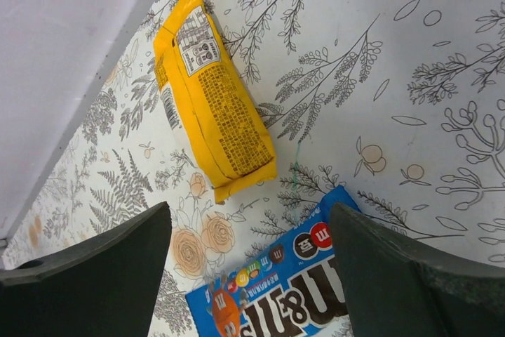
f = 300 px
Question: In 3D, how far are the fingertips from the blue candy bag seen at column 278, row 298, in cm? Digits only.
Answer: 5.3

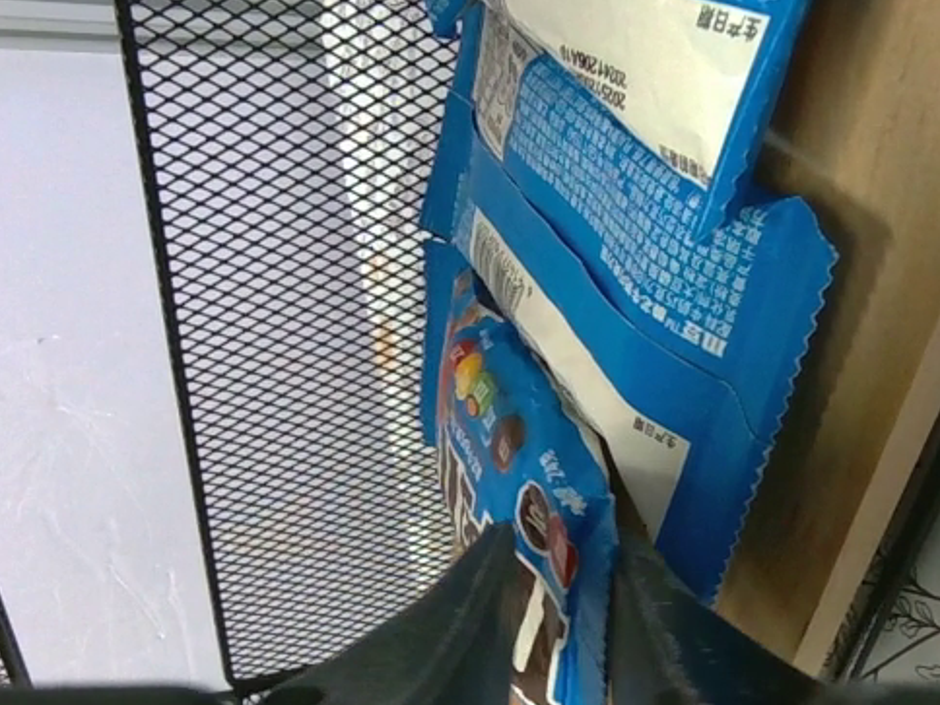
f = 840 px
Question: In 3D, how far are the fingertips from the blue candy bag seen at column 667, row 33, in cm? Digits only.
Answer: 8.4

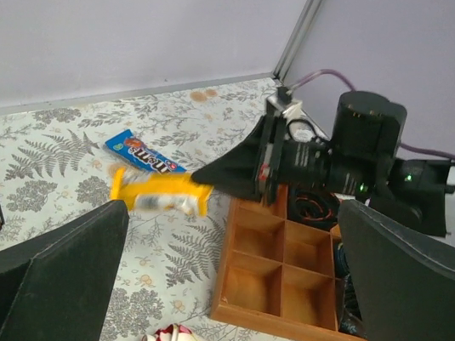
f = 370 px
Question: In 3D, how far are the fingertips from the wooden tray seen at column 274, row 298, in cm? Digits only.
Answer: 43.8

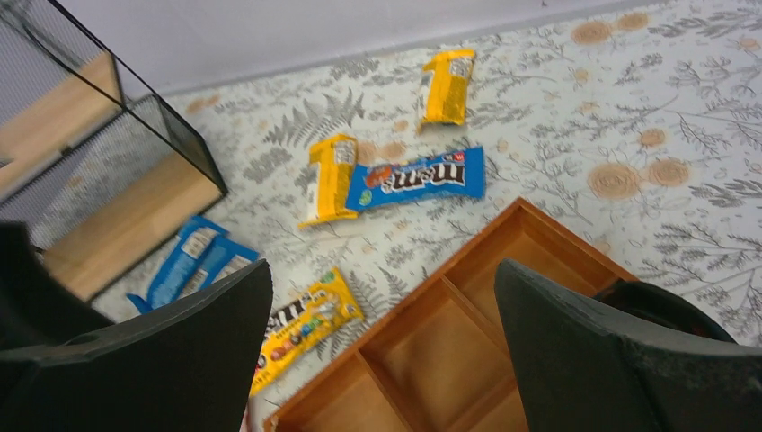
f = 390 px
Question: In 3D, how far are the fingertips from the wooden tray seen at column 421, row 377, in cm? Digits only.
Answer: 18.7

